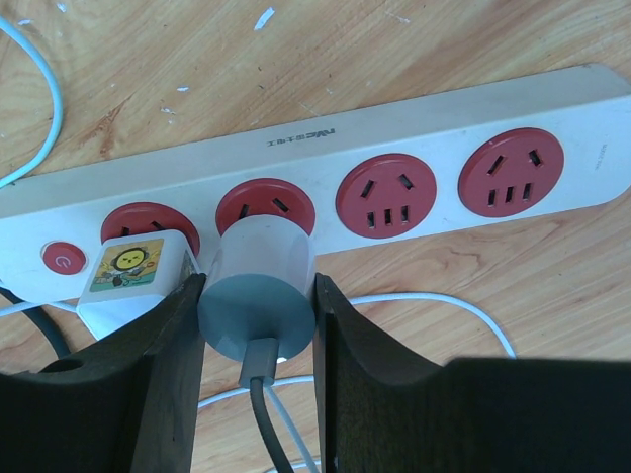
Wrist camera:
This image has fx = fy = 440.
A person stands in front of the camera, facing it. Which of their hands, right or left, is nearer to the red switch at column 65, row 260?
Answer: right
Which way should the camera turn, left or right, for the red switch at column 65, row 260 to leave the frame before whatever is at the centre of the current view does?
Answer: right
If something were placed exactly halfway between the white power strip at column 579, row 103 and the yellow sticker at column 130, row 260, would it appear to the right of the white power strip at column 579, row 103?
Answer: no
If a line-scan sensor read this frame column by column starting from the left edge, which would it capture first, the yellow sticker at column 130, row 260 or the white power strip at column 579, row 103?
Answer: the yellow sticker
